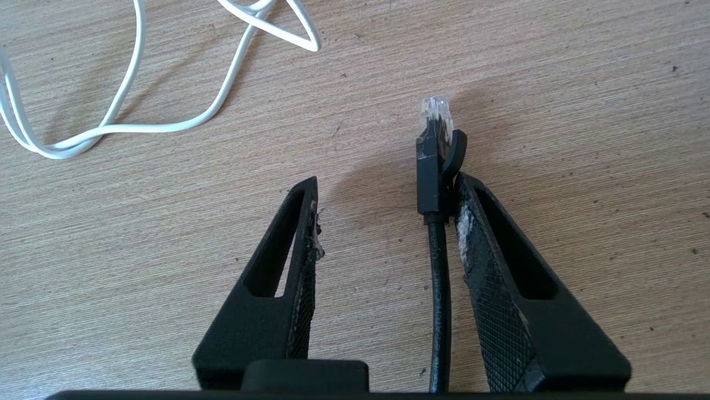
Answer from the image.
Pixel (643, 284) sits 11.9 centimetres from the camera.
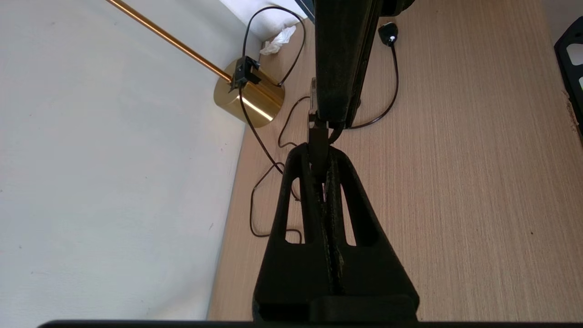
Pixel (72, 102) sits 45.1 centimetres from the camera.
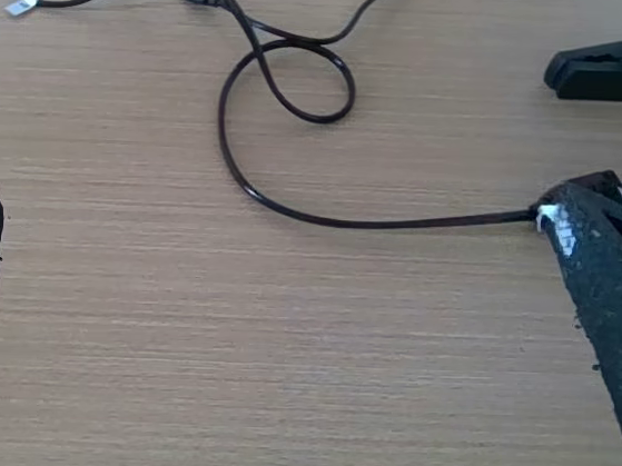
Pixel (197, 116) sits 37.0 centimetres from the camera.
